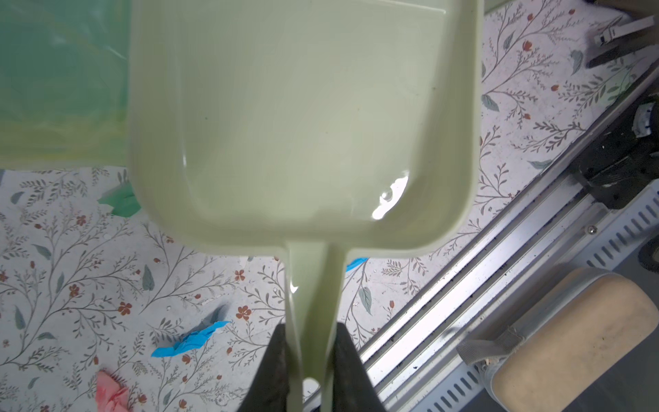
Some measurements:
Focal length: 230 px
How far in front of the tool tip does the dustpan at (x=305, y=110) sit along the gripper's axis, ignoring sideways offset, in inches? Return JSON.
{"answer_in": 1.9}
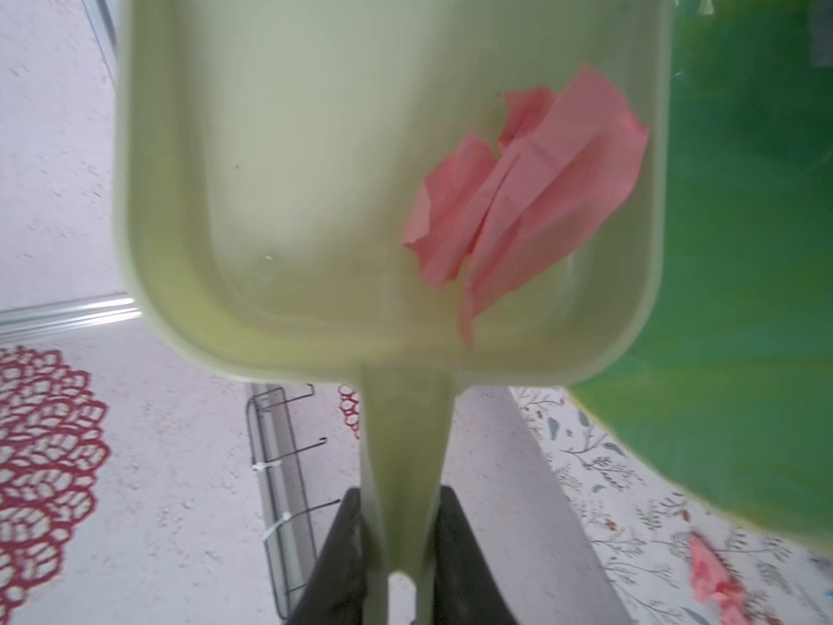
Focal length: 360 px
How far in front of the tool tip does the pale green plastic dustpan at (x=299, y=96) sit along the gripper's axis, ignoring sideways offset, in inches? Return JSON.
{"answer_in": 1.6}
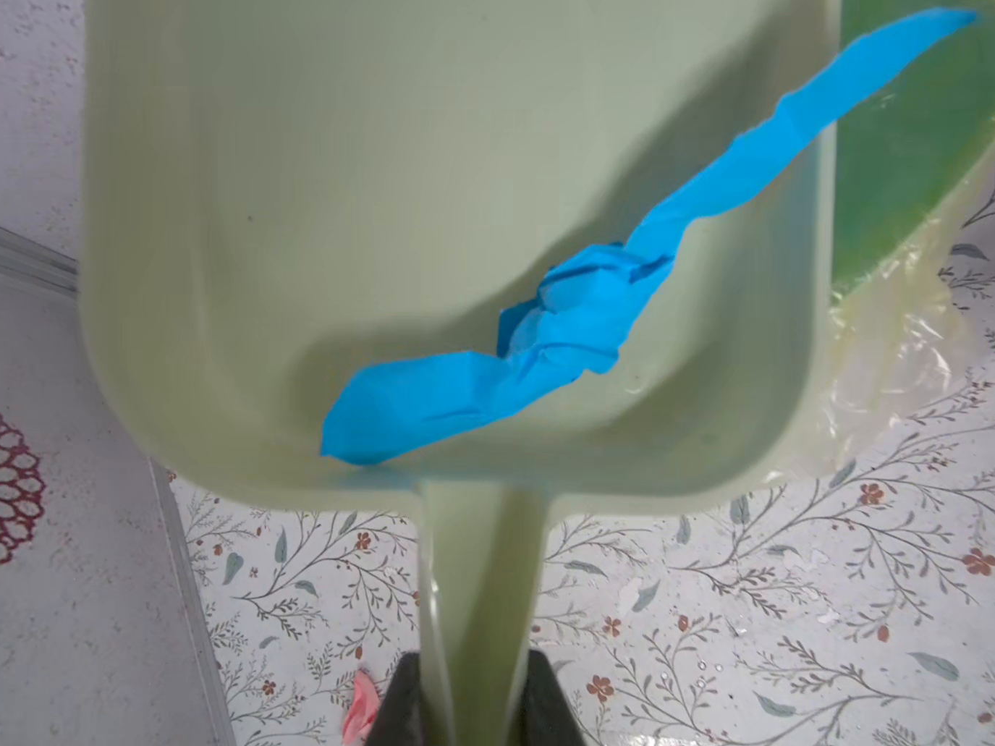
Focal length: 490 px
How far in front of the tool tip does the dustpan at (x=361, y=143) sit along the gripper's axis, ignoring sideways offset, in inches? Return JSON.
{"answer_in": 2.0}
